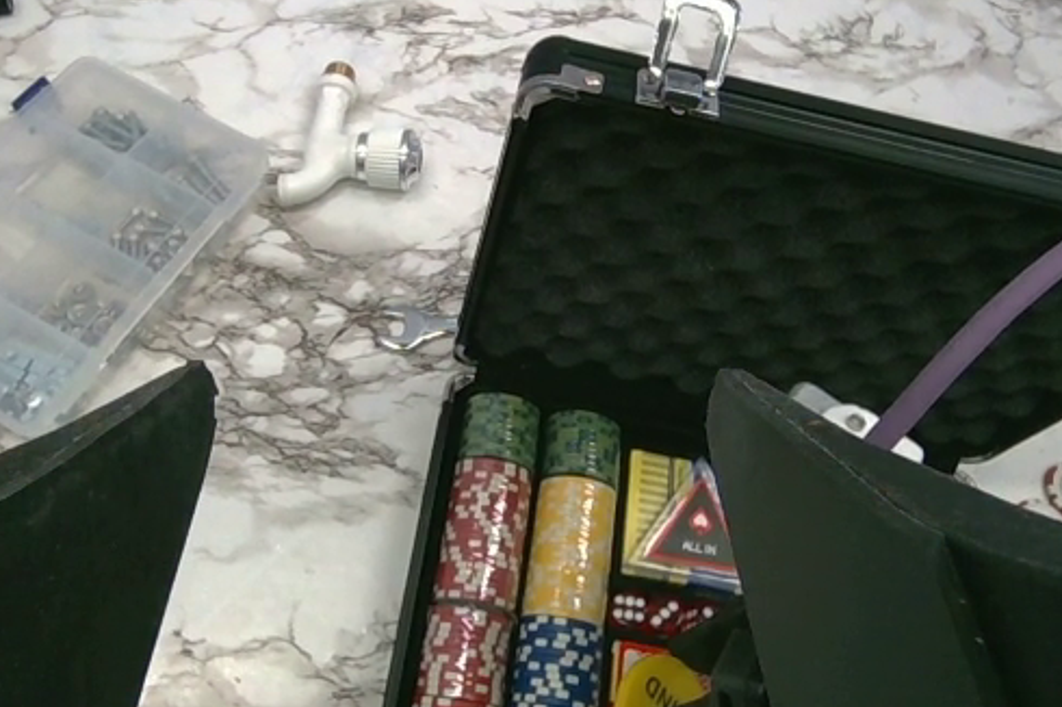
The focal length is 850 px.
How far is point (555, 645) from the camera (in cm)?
37.8
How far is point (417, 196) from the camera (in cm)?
54.4
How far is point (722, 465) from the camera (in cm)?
14.3
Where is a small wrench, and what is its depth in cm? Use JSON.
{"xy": [419, 324], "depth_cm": 49.7}
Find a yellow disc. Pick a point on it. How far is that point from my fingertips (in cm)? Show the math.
Where the fingertips would meet: at (459, 393), depth: about 14.9 cm
Yellow disc: at (655, 686), depth: about 38.7 cm
Ahead = object depth - fingertip depth = 38.7 - 14.9 = 23.8 cm
Right of the fingertips: about 8.0 cm
Down from the fingertips: about 16.5 cm
Straight-line distance = sqrt(ahead^2 + right^2 + down^2) = sqrt(23.8^2 + 8.0^2 + 16.5^2) = 30.0 cm
